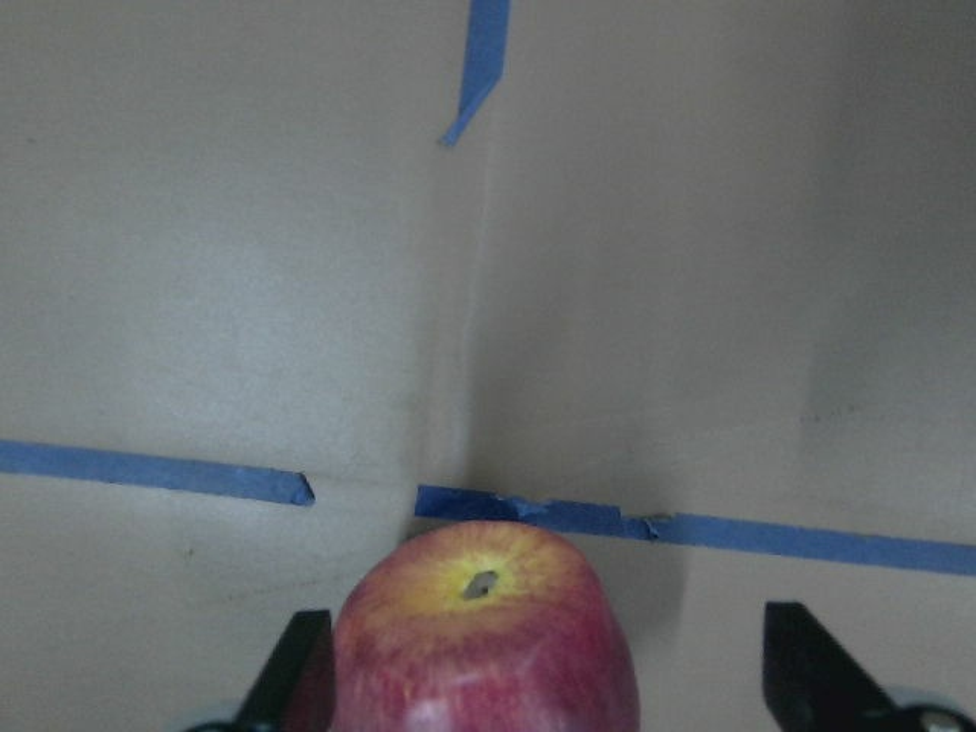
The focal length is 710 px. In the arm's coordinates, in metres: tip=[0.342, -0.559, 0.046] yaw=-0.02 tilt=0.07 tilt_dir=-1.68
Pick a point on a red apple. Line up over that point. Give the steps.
Red apple: pixel (482, 629)
Where the gripper would land: (543, 621)
Offset right in the picture ≈ -0.014 m
Offset up in the picture ≈ 0.003 m
Picture right, in the arm's axes = (cos(yaw), sin(yaw)) = (cos(-0.02), sin(-0.02)) = (1.000, -0.020)
Picture up, in the arm's axes = (-sin(yaw), cos(yaw)) = (0.020, 1.000)
Move = offset right * picture right + offset up * picture up = -0.014 * (1.000, -0.020) + 0.003 * (0.020, 1.000) = (-0.014, 0.003) m
Goal = tip + move = (0.342, -0.559) + (-0.014, 0.003) = (0.328, -0.556) m
Distance to move = sqrt((-0.014)^2 + 0.003^2) = 0.014 m
Lined up to begin with (within 0.02 m)? 0.014 < 0.02, so yes
